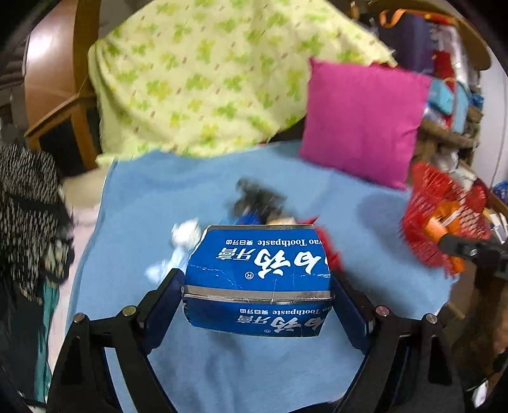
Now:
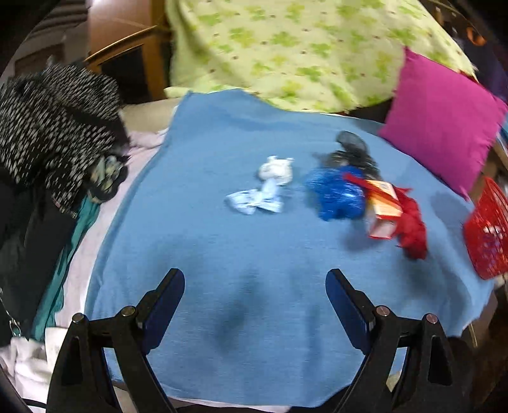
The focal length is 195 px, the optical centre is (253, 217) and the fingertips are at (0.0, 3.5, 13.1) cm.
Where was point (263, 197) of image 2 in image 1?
[171, 267]
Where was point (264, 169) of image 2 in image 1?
[173, 236]
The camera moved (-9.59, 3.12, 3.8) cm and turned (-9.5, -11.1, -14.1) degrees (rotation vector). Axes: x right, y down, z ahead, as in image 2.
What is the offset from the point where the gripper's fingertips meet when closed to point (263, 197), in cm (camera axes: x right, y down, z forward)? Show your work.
Same point in image 1: (171, 267)
Lens distortion: too large to triangulate
Depth: about 28.7 cm
Right of the camera: about 1.4 cm
Down from the camera: about -3.1 cm
From the fingertips = (right, down, depth) - fingertips = (1.4, -3.1, 28.7) - (0.0, 3.5, 13.1) = (1.4, -6.6, 15.6) cm
Would closing now pinch that exact spot? no
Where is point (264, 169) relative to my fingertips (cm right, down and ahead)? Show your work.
Same point in image 1: (173, 236)
Lens distortion: too large to triangulate
Depth: about 32.6 cm
Right of the camera: about 1.8 cm
Down from the camera: about -8.3 cm
From the fingertips = (right, down, depth) - fingertips = (1.8, -8.3, 32.6) - (0.0, 3.5, 13.1) = (1.8, -11.8, 19.5) cm
Would closing now pinch that exact spot? no
